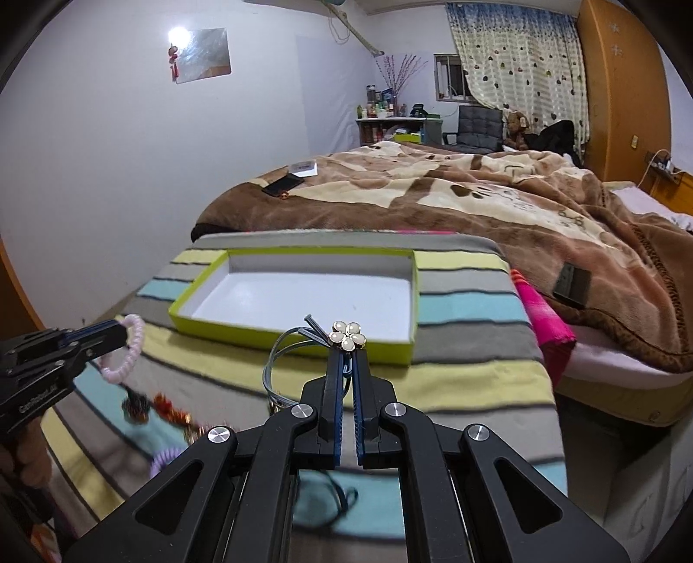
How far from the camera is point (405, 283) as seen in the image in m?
0.326

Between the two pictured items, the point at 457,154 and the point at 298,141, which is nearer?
the point at 457,154

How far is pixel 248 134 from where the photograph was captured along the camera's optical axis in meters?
1.508

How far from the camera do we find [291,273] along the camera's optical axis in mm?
368

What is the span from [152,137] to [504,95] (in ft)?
8.938

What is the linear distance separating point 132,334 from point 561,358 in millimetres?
560

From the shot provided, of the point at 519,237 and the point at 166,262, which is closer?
the point at 519,237

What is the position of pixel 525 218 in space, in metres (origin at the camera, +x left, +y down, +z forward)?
(-0.491, -0.199, 0.586)

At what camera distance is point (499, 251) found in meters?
0.367

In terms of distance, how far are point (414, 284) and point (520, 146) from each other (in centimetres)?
227.9

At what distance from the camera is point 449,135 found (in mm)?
2094

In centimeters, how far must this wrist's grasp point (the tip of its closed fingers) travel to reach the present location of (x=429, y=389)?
11.2

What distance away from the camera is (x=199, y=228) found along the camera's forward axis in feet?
2.872

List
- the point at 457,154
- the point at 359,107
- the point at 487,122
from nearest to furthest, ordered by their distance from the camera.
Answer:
the point at 457,154 → the point at 487,122 → the point at 359,107

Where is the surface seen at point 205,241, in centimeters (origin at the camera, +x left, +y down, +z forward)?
(30.1, -10.7, 51.2)

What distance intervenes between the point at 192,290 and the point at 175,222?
1.378 meters

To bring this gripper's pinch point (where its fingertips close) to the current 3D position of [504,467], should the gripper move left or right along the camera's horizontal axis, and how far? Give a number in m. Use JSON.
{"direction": "right", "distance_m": 0.039}

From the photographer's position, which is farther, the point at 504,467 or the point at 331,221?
the point at 331,221

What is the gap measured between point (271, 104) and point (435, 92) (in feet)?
5.414

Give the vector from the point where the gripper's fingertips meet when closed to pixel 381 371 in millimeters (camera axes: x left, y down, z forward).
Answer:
(-31, 34, 96)

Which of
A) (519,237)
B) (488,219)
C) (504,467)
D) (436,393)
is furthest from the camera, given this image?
(488,219)

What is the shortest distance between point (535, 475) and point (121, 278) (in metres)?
1.742

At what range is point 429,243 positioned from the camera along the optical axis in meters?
0.397

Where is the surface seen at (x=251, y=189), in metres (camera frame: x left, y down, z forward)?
(0.340, -0.371, 0.880)

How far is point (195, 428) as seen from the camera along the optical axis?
0.606ft

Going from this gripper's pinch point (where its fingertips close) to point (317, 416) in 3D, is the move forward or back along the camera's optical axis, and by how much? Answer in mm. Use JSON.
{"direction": "back", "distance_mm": 56}

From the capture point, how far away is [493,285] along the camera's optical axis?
29.9cm
